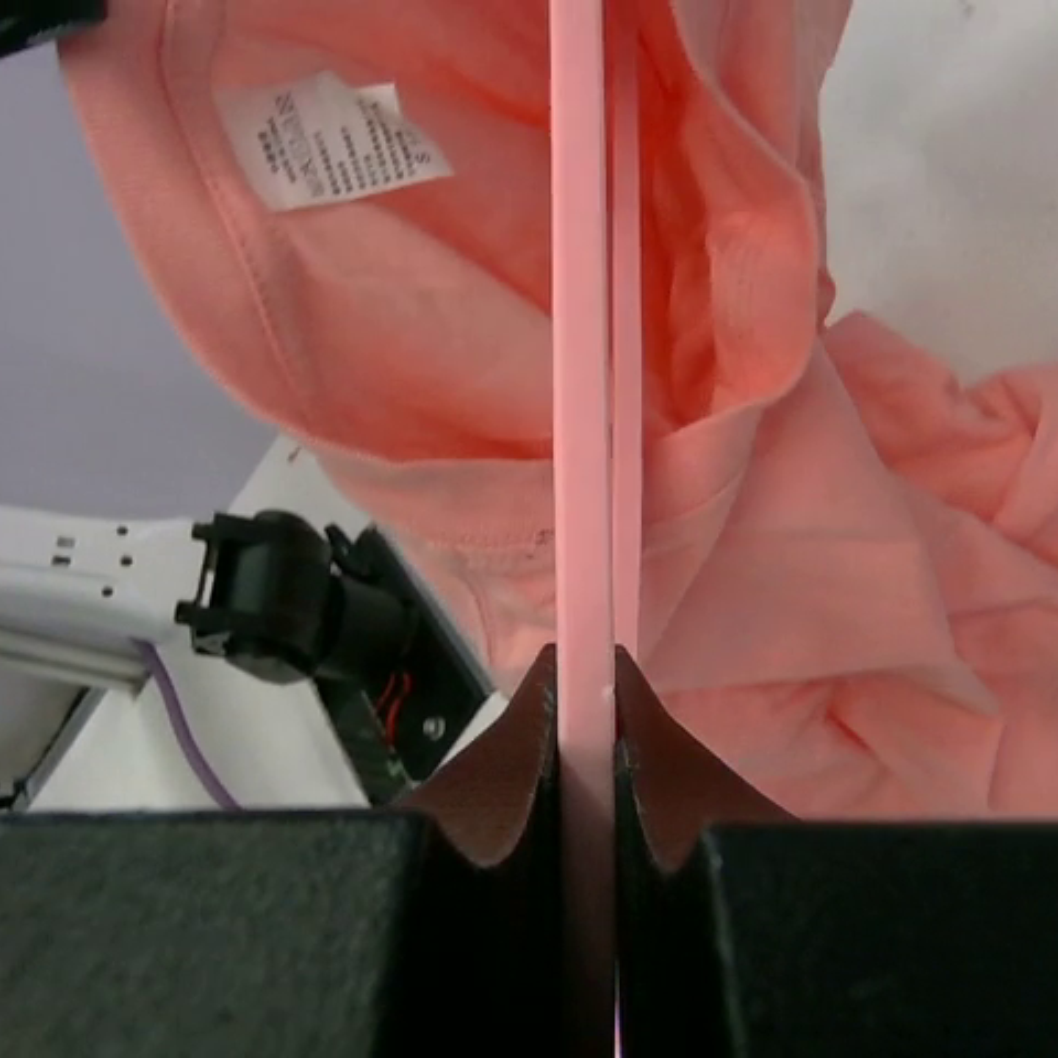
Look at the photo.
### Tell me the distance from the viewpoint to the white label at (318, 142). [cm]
16.6

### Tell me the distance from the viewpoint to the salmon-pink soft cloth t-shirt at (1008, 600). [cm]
29.7

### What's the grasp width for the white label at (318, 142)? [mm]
23

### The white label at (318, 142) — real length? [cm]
3.3

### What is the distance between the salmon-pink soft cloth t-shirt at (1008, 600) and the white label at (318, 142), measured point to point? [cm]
25.4

